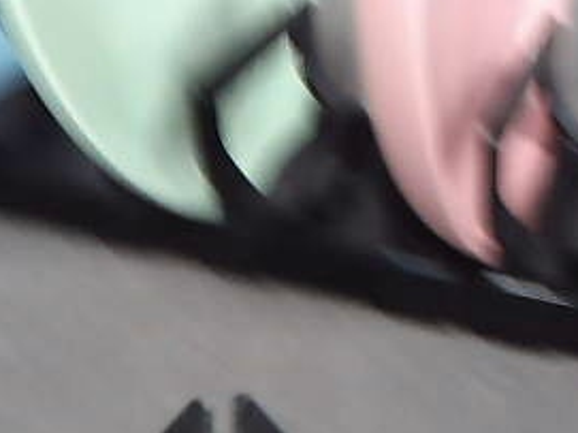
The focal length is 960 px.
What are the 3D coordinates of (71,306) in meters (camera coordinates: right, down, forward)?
(-0.084, 0.035, 0.368)

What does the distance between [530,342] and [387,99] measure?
10.8cm

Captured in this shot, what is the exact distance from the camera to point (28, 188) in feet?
1.34

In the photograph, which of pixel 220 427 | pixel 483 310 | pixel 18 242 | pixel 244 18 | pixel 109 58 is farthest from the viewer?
pixel 244 18

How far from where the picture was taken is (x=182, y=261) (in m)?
0.39

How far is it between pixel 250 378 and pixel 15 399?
80mm

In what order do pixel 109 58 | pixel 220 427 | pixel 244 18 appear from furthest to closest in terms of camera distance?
1. pixel 244 18
2. pixel 109 58
3. pixel 220 427

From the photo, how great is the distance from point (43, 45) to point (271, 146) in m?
0.14

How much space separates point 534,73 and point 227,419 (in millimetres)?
167

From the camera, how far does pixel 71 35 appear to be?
0.35 meters

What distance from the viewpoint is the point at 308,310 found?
36.1 centimetres

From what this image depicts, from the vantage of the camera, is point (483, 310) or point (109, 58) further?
point (109, 58)

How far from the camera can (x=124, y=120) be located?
373 millimetres

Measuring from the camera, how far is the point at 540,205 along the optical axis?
0.37m

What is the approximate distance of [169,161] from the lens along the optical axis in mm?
392

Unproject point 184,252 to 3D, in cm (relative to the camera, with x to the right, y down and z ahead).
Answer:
(-4.2, 1.5, 38.9)

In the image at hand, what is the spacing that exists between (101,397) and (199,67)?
166 millimetres

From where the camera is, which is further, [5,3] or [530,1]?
[530,1]

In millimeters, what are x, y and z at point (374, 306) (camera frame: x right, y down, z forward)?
(31, 33, 361)

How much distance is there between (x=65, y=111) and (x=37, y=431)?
0.11 metres

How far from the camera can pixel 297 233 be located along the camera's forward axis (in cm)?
36.5

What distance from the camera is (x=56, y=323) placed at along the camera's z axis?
0.36 metres

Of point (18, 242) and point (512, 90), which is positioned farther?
point (18, 242)
